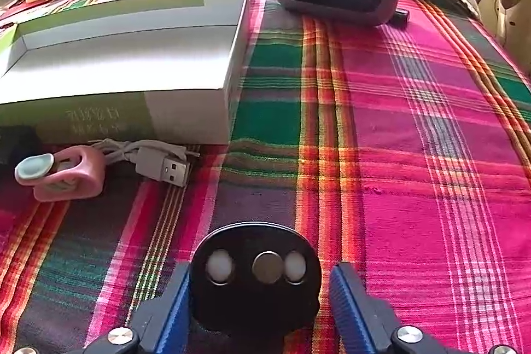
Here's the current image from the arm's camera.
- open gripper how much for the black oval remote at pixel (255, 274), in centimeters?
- 4.5 cm
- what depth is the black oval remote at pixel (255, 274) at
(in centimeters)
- 10.8 cm
